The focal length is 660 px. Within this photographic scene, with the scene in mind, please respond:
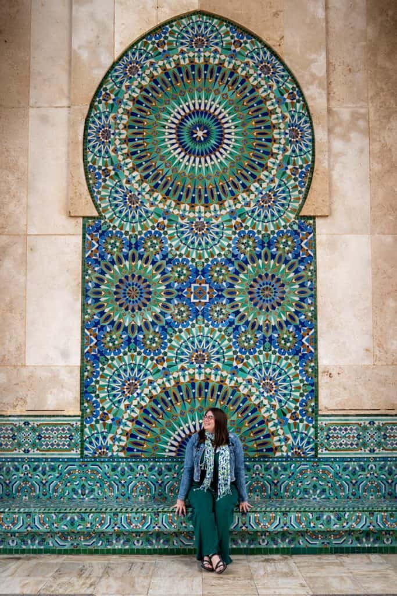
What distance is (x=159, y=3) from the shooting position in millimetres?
4395

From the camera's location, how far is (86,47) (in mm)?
4352

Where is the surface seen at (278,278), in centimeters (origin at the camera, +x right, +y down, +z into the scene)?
(52, -13, 425)

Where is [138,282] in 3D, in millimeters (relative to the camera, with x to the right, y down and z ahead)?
(-388, -100, 4254)

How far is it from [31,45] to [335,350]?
2847mm

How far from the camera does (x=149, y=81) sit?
4367 millimetres

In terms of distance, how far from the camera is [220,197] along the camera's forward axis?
14.1 feet

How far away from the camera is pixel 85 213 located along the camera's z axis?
4.26 metres

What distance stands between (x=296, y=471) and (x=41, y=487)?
1598 mm

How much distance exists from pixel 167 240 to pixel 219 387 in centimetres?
101

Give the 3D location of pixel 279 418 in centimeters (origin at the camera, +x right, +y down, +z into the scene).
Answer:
(51, 77, 417)

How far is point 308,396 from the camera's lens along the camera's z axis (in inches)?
164

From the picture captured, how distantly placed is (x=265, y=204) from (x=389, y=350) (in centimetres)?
124

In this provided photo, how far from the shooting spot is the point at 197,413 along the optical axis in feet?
13.7

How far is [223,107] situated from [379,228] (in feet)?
4.27

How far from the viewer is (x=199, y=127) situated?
4.36 m

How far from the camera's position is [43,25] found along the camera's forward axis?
4398 millimetres

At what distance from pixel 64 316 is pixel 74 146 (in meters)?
1.12
